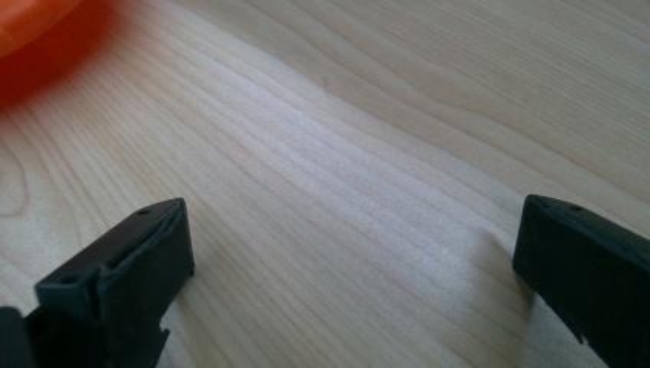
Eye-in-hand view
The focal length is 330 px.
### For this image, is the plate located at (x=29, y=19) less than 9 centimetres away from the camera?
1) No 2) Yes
1) No

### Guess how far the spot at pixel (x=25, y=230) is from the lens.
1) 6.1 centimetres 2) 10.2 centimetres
2) 10.2 centimetres

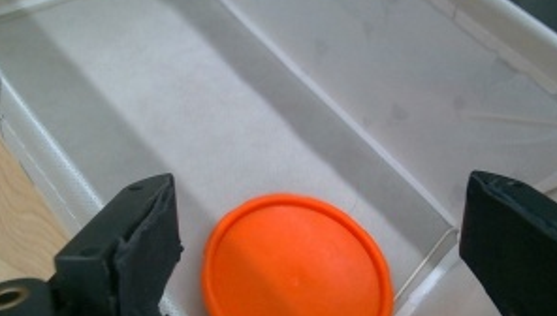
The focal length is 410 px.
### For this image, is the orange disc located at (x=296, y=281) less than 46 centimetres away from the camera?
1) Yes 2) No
1) Yes

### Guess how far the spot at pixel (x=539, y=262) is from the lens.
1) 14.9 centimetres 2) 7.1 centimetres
2) 7.1 centimetres

